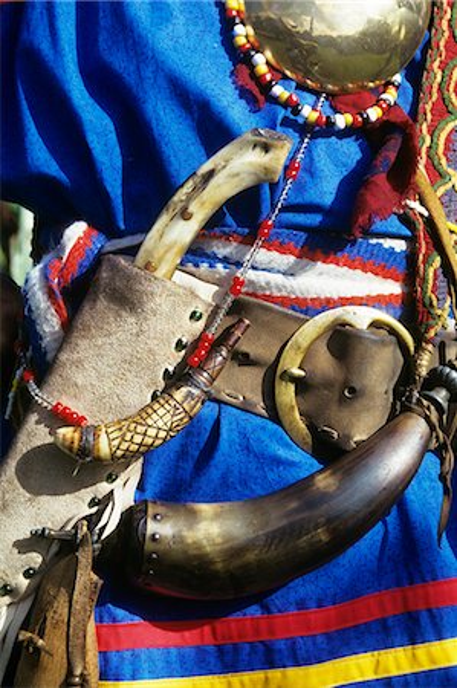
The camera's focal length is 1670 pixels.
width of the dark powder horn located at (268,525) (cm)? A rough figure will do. Best guess: 6 cm.
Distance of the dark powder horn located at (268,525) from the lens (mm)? The dark powder horn located at (268,525) sits about 1182 mm away.
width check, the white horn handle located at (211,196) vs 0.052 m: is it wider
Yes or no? No.
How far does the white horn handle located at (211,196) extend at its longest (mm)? Best guess, 138 mm.
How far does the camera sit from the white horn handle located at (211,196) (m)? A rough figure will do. About 1.19 m.
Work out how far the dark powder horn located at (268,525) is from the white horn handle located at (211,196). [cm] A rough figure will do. Around 24 cm, point to point.
